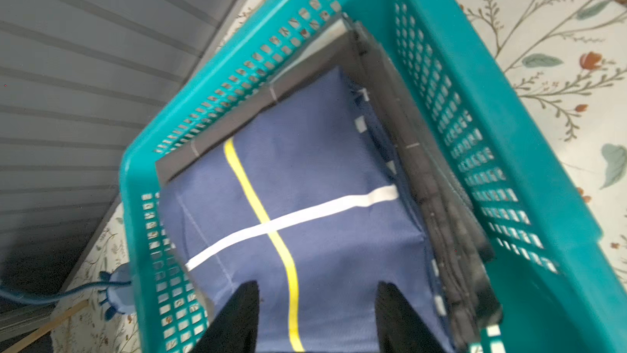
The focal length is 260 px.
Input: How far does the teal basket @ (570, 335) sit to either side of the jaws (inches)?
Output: Right 4.3 inches
